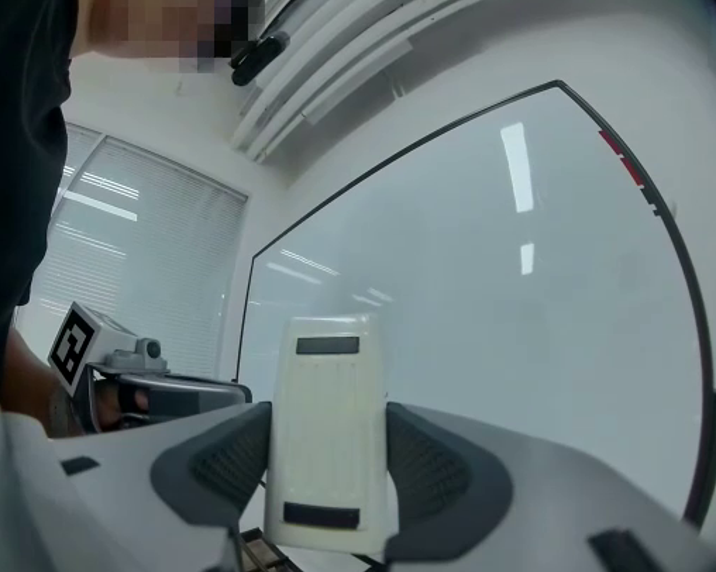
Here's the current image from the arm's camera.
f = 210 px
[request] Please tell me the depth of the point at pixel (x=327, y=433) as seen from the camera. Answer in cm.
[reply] 7.7
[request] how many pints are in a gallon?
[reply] there are 8 pints in a gallon.
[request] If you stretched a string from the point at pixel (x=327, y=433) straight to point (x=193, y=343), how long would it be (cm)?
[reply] 135.2
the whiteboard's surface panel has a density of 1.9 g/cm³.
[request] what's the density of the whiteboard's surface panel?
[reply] it's 1.9 g/cm³.
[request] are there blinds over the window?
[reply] yes, there are
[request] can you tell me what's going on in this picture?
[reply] a gripper is holding a cream-coloured block with dark strips in front of a big whiteboard, with a person and another device off to the left.
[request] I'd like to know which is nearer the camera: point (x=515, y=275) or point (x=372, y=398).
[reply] point (x=372, y=398)
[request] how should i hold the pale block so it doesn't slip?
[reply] grip both sides evenly and firmly
